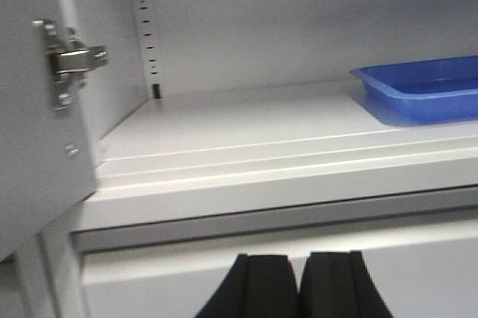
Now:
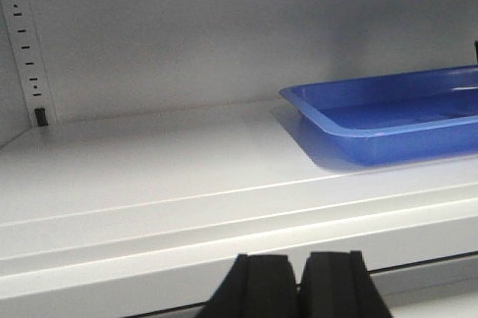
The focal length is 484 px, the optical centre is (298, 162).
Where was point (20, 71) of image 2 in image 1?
[142, 53]
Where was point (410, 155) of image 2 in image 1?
[455, 115]
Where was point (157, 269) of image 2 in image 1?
[272, 178]
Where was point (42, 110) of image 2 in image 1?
[157, 85]
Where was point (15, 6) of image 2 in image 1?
[142, 1]
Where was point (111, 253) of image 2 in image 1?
[240, 169]
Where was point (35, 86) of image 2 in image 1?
[153, 66]
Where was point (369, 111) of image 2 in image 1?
[426, 87]
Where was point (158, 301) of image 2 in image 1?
[272, 200]
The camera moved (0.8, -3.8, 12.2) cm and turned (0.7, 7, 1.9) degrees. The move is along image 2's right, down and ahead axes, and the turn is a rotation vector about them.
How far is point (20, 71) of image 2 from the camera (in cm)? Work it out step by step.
Same point in image 1: (142, 53)
Lens distortion: small
Corrected for the turn = (142, 53) rotated by (-0.7, -7, -1.9) degrees = (71, 60)
Disparity in x = 71 - 20 = 51 px
Pixels from centre = 71 - 298 = -227 px
Depth = (focal length * move right - pixels from centre * move ahead) / disparity = (484 * 0.8 - (-227) * 12.2) / 51 = (387.2 - (-2769.4)) / 51 = 3156.6 / 51 = 61.9 cm
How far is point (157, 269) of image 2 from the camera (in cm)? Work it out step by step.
Same point in image 1: (272, 178)
Lens distortion: small
Corrected for the turn = (272, 178) rotated by (-0.7, -7, -1.9) degrees = (213, 186)
Disparity in y = 186 - 269 = -83 px
Pixels from centre = 186 - 162 = 24 px
Depth = (focal length * move down - pixels from centre * move ahead) / disparity = (484 * (-3.8) - 24 * 12.2) / (-83) = (-1839.2 - 292.8) / (-83) = -2132 / (-83) = 25.7 cm
